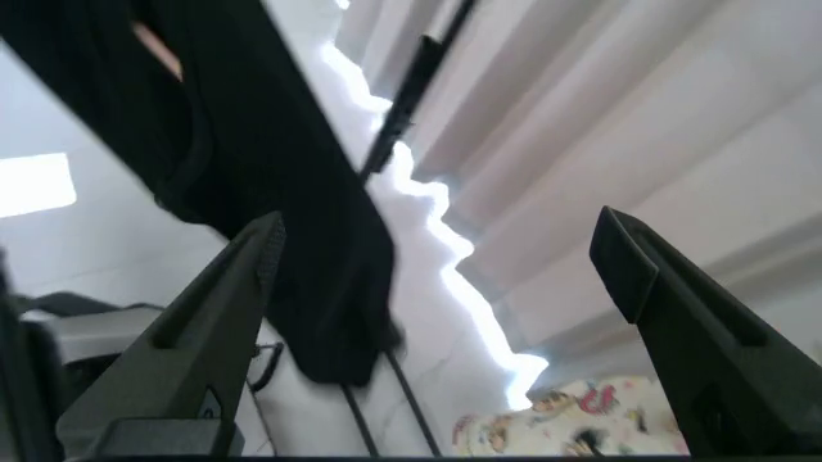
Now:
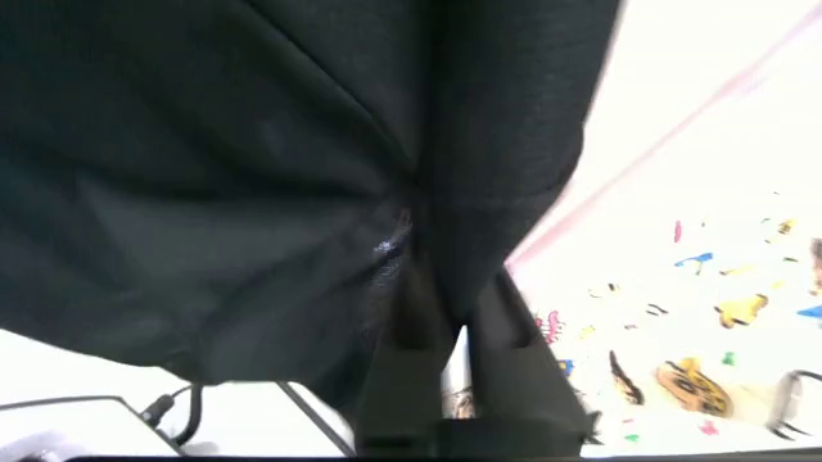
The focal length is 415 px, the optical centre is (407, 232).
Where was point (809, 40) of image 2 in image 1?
out of view
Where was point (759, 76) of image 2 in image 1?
out of view
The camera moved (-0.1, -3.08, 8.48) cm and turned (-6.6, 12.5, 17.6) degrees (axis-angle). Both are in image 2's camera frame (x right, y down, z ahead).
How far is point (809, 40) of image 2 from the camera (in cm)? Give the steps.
Same point in image 1: out of view, so can't triangulate
Depth ≈ 54.7 cm
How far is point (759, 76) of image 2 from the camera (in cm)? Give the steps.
Same point in image 1: out of view, so can't triangulate
Depth ≈ 57.5 cm
